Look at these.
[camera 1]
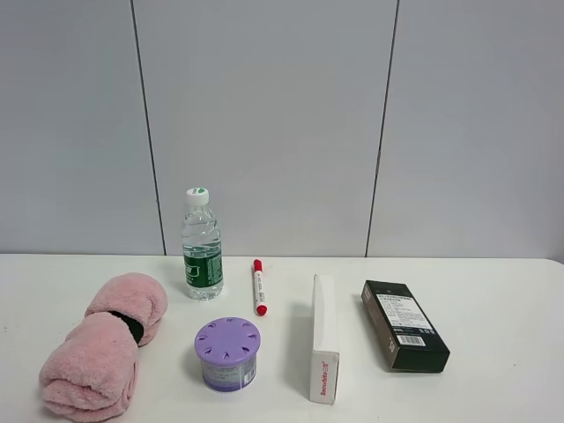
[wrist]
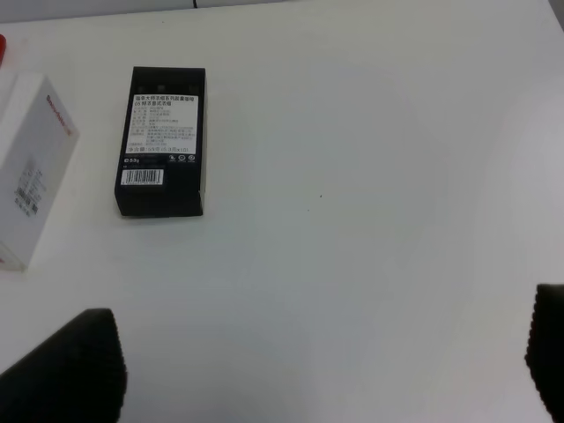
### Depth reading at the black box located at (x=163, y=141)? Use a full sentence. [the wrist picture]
Seen from the camera, the black box located at (x=163, y=141) lies at a depth of 0.45 m.

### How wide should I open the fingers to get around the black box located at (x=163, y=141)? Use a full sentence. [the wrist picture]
A grasp on the black box located at (x=163, y=141) requires a jaw opening of about 0.07 m.

